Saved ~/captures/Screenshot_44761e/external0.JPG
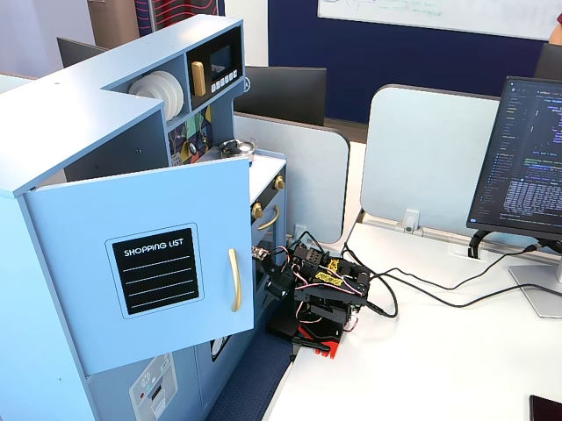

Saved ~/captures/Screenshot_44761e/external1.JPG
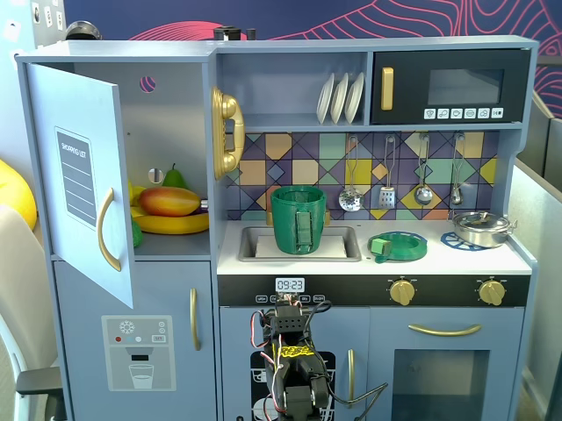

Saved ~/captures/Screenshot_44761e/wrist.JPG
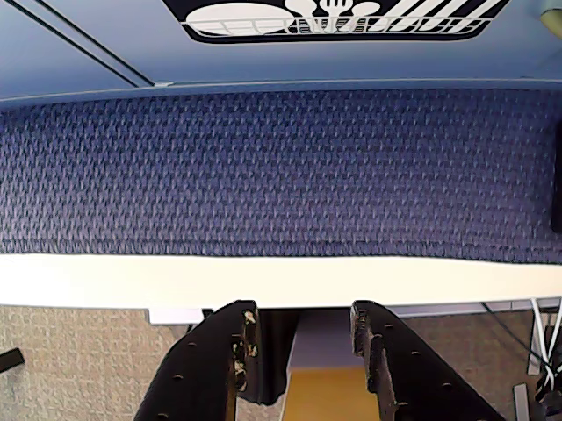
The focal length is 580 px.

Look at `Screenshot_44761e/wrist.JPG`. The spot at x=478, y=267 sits 11 inches from the camera.
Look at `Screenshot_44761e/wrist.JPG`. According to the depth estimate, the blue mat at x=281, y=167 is 11 inches from the camera.
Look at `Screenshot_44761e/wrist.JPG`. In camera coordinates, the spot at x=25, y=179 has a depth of 11 inches.
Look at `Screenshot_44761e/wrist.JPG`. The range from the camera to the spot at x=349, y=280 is 11 inches.
